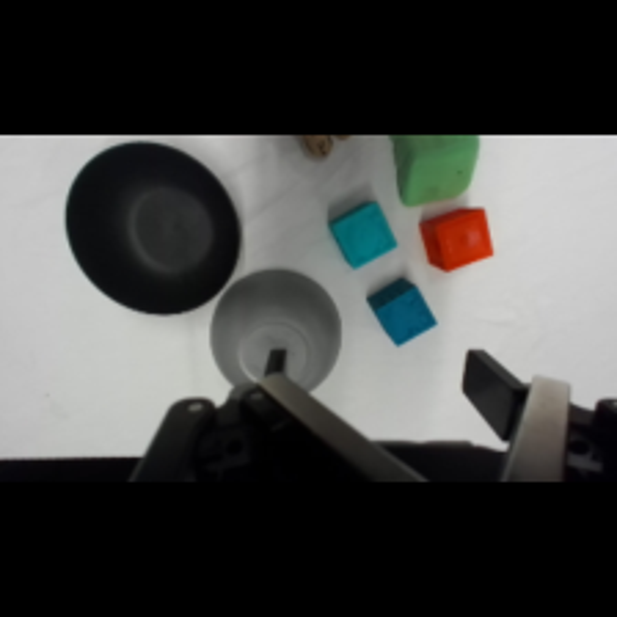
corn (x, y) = not in the image
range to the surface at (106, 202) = 373mm
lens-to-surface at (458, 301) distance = 451mm
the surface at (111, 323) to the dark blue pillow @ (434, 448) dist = dark blue pillow not visible
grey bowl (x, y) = (276, 323)
